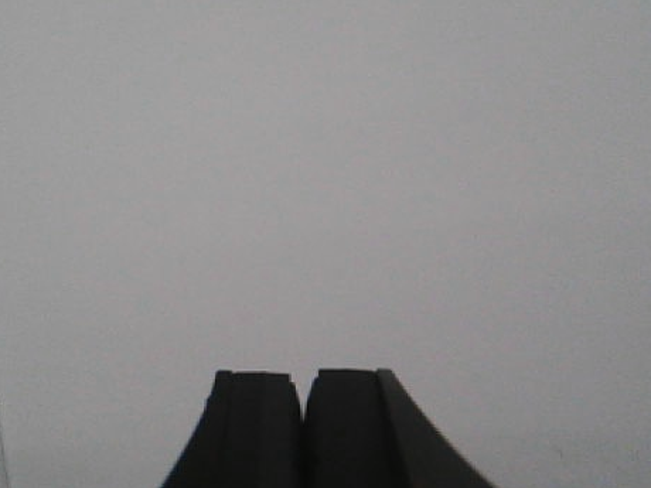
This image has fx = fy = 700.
From the lens, the spot at pixel (x=75, y=343) is about 839 millimetres away.
From the viewpoint of this photo, the spot at pixel (x=462, y=9) is 768 millimetres away.
The camera sees the spot at pixel (x=204, y=285) at a depth of 822 millimetres.
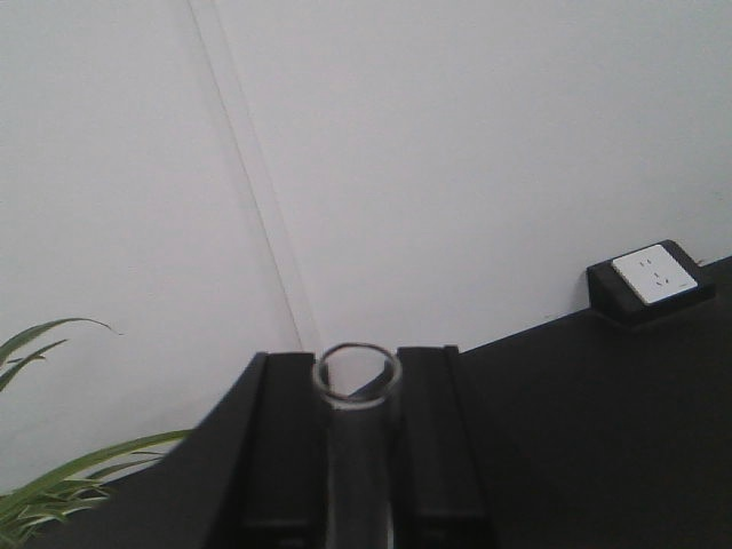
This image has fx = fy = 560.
From the lens, the spot at pixel (x=452, y=117) is about 767 millimetres away.
From the viewpoint of this photo, the spot at pixel (x=365, y=526) is 102 millimetres away.
The camera sees the spot at pixel (x=100, y=523) at a depth of 65 millimetres.
